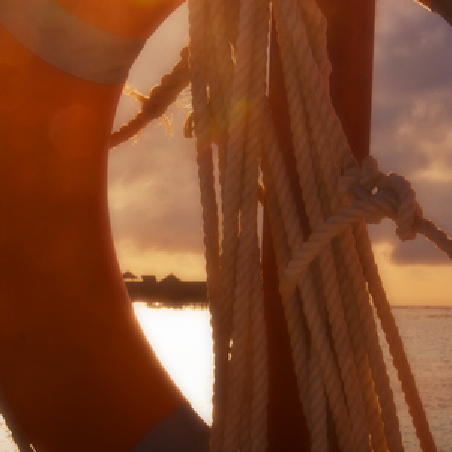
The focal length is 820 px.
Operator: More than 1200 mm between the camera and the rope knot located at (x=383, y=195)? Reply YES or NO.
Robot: NO
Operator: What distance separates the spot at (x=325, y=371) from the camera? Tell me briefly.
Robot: The z-distance from the camera to the spot at (x=325, y=371) is 694 mm.
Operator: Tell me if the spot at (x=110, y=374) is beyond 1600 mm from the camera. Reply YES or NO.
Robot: NO
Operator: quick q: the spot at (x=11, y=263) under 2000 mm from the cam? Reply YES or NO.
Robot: YES
